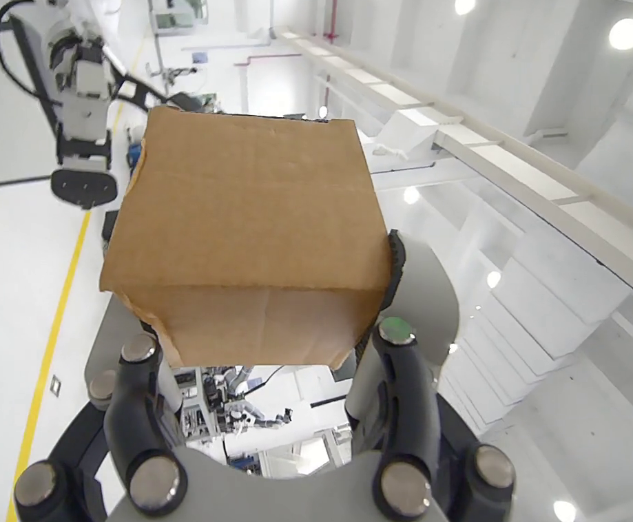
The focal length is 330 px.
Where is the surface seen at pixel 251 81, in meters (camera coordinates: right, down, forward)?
(-1.351, -3.675, 6.597)

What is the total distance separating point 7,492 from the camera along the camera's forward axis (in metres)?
1.415

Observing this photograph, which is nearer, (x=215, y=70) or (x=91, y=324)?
(x=91, y=324)

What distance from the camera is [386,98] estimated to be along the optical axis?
4449 mm

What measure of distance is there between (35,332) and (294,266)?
2595mm

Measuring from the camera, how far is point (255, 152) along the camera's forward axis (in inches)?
4.45

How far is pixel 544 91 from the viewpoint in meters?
3.395

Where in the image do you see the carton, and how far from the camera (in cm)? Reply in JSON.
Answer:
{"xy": [244, 233], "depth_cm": 9.4}

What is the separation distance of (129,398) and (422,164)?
4713mm

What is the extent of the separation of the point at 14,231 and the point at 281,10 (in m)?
6.567

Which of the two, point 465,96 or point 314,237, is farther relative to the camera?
point 465,96

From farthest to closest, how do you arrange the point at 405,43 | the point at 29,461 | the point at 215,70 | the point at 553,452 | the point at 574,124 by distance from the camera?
the point at 215,70, the point at 405,43, the point at 553,452, the point at 574,124, the point at 29,461

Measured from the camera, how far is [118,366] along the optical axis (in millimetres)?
78

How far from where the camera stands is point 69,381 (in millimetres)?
2244

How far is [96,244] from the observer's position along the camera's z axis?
319.3 cm

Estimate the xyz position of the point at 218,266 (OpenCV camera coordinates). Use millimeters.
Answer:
(-27, 1, 88)

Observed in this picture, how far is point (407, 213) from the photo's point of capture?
5.297 m

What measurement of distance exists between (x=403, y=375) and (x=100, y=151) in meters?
0.375
